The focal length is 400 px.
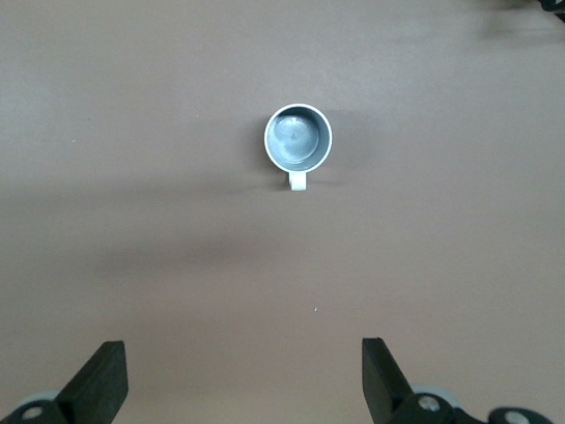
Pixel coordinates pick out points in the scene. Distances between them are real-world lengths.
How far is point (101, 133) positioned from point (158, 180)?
10.5cm

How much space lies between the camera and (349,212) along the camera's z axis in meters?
0.598

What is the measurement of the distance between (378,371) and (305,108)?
44.3cm

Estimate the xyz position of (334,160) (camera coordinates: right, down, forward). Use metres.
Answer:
(0.075, -0.075, 0.581)

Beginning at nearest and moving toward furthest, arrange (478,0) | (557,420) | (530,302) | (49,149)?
(478,0)
(49,149)
(530,302)
(557,420)

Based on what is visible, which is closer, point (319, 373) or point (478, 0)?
point (478, 0)

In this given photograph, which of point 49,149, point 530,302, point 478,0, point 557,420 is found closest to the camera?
point 478,0

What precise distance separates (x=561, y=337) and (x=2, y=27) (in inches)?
37.45

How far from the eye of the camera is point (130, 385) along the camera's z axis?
655mm

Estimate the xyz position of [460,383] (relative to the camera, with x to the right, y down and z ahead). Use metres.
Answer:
(0.289, 0.277, 0.662)

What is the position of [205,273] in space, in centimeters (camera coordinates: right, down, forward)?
(-11.8, 9.3, 61.5)

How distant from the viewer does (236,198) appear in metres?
0.591

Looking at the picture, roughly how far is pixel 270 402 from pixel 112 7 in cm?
64.3

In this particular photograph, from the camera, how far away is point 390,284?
2.044 ft

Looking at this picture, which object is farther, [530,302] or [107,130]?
[530,302]

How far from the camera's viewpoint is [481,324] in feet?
2.099

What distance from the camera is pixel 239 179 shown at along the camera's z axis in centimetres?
58.5

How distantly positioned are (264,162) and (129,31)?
0.260 meters

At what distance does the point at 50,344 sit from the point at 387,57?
2.221ft

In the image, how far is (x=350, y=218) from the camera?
1.968 feet

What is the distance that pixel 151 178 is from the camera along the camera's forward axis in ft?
1.909

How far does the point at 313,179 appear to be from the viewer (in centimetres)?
58.7
